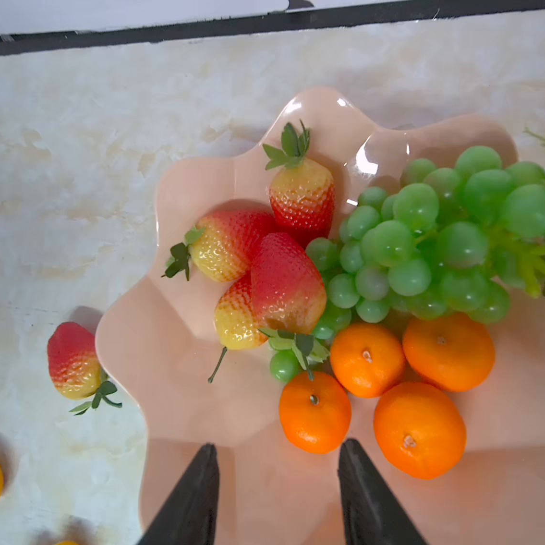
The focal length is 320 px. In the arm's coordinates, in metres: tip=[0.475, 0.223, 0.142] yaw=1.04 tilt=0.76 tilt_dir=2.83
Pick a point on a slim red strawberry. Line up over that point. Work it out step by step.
Slim red strawberry: at (288, 291)
Where the gripper would land: (313, 421)
Offset right in the picture ≈ -0.009 m
Offset up in the picture ≈ 0.062 m
Picture right, in the arm's axes = (cos(yaw), sin(yaw)) = (cos(1.04), sin(1.04)) = (0.506, 0.862)
Picture up, in the arm's axes = (-sin(yaw), cos(yaw)) = (-0.862, 0.506)
Move = offset right · picture right + offset up · picture up = -0.009 · (0.506, 0.862) + 0.062 · (-0.862, 0.506) = (-0.058, 0.024) m
New position = tip + move = (0.475, 0.223) + (-0.058, 0.024) = (0.417, 0.247) m
Distance to move = √((-0.058)² + 0.024²) = 0.063 m
Lined up to begin with (within 0.02 m)? 0.063 ≥ 0.02, so no
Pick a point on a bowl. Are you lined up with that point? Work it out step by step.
Bowl: at (503, 514)
Where the gripper would land: (313, 421)
Offset right in the picture ≈ 0.086 m
Offset up in the picture ≈ -0.033 m
Picture right, in the arm's axes = (cos(yaw), sin(yaw)) = (cos(1.04), sin(1.04)) = (0.506, 0.862)
Picture up, in the arm's axes = (-sin(yaw), cos(yaw)) = (-0.862, 0.506)
Move = offset right · picture right + offset up · picture up = 0.086 · (0.506, 0.862) + (-0.033) · (-0.862, 0.506) = (0.072, 0.057) m
New position = tip + move = (0.475, 0.223) + (0.072, 0.057) = (0.547, 0.280) m
Distance to move = √(0.072² + 0.057²) = 0.092 m
Lined up (within 0.02 m)? 0.092 ≥ 0.02, so no
